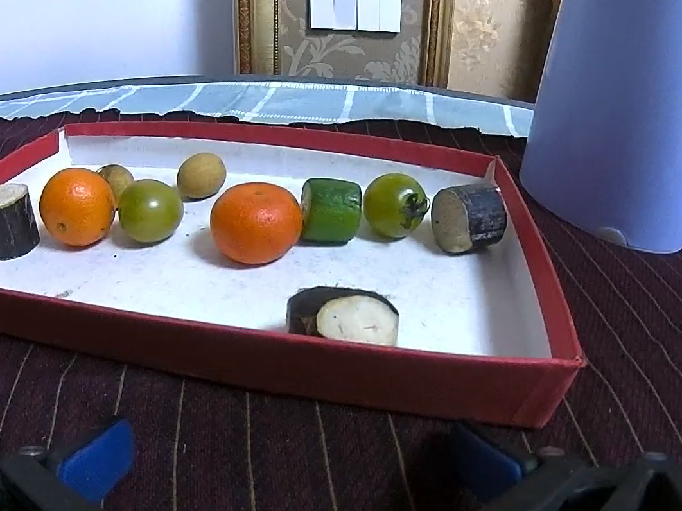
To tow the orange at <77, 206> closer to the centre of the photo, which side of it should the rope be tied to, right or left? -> Right
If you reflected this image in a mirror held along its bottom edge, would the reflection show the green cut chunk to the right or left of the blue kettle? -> Left
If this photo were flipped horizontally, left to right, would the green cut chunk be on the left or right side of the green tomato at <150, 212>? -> Left
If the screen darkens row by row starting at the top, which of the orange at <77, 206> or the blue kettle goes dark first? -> The blue kettle
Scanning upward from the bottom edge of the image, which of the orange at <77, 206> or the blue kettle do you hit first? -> The orange
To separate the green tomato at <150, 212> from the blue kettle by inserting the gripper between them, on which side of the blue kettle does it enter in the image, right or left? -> Left
